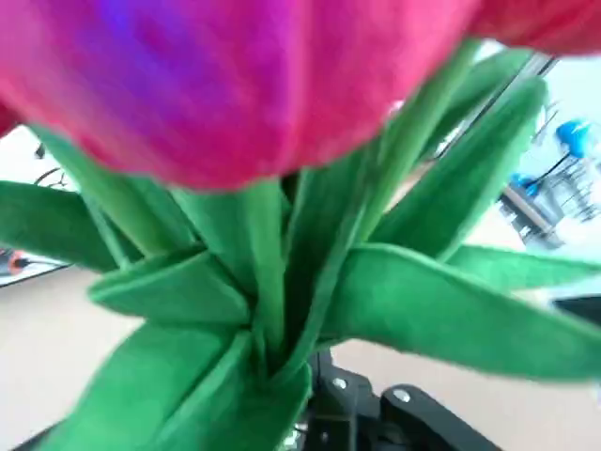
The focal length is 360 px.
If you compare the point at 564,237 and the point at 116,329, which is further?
the point at 564,237

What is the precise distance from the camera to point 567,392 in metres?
0.587

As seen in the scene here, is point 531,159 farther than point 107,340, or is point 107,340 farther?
point 531,159

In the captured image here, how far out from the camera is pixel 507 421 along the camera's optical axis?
0.568 meters

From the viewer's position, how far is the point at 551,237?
4.777 ft

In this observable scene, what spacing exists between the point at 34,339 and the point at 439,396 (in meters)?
0.657

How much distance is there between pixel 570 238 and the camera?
4.814 ft

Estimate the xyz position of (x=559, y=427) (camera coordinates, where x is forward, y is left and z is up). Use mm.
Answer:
(569, -404, -312)

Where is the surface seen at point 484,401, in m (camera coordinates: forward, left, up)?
(0.577, -0.289, -0.276)

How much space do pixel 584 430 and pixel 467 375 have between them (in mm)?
192

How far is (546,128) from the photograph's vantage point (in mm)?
1530

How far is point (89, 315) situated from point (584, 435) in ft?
2.673

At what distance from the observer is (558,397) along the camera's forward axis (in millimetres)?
584

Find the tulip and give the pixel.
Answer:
[235,84]

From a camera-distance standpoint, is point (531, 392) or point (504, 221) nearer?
point (531, 392)

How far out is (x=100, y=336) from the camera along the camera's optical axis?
584 mm

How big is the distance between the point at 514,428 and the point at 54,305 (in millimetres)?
768

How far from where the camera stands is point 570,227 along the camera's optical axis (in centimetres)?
148.0
